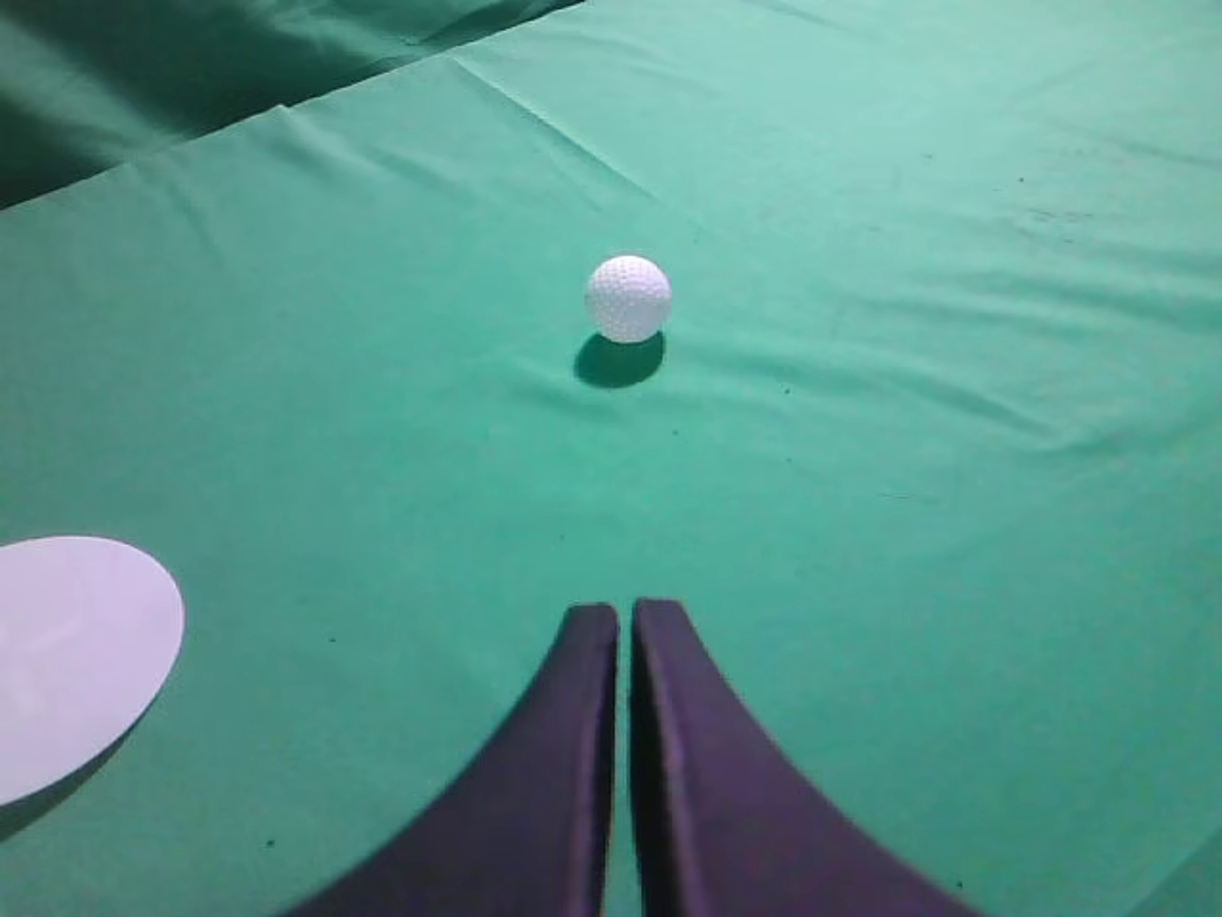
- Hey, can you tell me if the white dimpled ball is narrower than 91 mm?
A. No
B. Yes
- B.
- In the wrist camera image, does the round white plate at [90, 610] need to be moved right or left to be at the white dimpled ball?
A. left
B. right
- B.
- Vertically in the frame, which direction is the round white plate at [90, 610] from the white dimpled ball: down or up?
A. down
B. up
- A.
